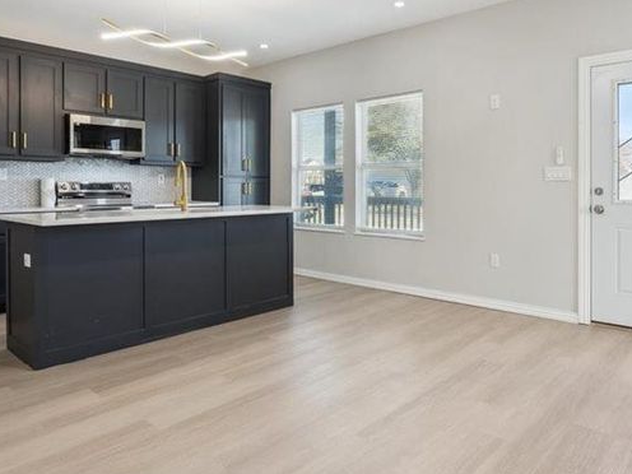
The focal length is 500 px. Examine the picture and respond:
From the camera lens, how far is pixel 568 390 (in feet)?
8.88

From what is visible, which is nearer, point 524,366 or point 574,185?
point 524,366

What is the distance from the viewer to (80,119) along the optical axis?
5210mm

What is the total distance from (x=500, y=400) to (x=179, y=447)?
1575 millimetres

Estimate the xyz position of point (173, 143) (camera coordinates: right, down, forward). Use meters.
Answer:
(-1.68, -1.15, 6.10)

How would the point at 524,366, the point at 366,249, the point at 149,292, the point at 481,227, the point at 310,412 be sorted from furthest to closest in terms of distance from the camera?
the point at 366,249, the point at 481,227, the point at 149,292, the point at 524,366, the point at 310,412

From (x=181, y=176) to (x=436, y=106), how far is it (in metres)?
2.50

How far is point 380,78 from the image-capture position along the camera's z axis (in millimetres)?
5242

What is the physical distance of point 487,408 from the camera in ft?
8.30

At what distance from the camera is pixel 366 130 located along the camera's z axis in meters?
5.54

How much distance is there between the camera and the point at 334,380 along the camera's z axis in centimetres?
296

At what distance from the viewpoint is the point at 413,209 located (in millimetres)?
5141

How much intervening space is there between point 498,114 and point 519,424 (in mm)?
2854

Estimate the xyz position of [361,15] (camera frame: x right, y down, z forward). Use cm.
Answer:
(45, -214, 464)

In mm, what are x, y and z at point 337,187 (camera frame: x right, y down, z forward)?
(270, -602, 5917)

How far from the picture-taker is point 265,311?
14.8 feet

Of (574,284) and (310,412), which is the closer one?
(310,412)

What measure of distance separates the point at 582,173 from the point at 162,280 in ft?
10.9

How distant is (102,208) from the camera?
5637 mm

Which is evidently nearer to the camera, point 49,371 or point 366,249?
point 49,371

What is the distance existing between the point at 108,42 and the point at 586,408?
18.9 ft

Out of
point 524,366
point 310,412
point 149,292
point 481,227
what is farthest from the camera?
point 481,227

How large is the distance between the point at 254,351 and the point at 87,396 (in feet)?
3.42
